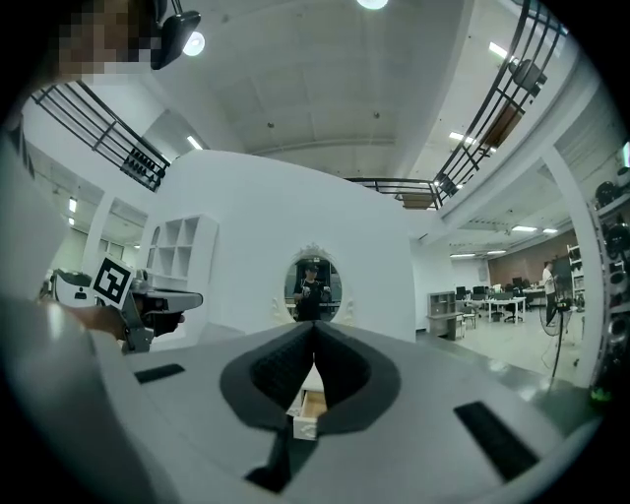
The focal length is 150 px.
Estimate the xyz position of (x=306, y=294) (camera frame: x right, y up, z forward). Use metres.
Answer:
(-0.067, -0.351, 1.134)

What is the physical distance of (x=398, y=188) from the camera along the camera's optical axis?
307.2cm

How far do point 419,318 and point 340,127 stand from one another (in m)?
6.01

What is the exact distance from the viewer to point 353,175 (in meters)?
5.70

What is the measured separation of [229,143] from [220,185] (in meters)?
4.37

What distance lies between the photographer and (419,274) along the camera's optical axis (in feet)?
11.66

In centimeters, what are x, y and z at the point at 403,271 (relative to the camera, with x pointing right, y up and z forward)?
(71.1, -17.1, 109.2)

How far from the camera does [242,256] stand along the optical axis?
1274 millimetres

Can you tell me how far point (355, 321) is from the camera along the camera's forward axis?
1.02 metres

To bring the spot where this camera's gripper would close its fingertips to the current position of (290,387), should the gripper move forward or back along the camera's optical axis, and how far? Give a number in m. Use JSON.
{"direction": "back", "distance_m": 0.031}

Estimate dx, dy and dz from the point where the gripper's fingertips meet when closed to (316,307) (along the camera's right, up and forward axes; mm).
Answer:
(17, -391, 993)

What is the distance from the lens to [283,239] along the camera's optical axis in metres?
1.25

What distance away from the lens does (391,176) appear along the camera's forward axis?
5.09 metres

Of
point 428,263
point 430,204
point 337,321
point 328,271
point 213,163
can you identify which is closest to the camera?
point 337,321

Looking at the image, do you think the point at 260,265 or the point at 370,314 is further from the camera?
the point at 260,265

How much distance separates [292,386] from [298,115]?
541.7cm

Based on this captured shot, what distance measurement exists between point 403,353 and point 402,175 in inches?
235.19

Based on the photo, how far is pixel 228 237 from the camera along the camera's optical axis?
4.444 ft

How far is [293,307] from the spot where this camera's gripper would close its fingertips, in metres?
1.10

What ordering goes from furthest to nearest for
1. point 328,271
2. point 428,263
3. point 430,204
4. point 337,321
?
1. point 428,263
2. point 430,204
3. point 328,271
4. point 337,321

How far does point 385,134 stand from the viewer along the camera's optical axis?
374.0 cm

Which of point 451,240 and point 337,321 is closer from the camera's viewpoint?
point 337,321

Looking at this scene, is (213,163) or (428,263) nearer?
(213,163)

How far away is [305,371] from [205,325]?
5.176 ft

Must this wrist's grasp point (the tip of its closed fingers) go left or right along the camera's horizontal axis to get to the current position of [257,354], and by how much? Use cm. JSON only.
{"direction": "left", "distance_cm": 2.2}

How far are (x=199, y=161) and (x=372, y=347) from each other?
117.16 inches

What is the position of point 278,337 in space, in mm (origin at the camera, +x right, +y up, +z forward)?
(-23, -53, 82)
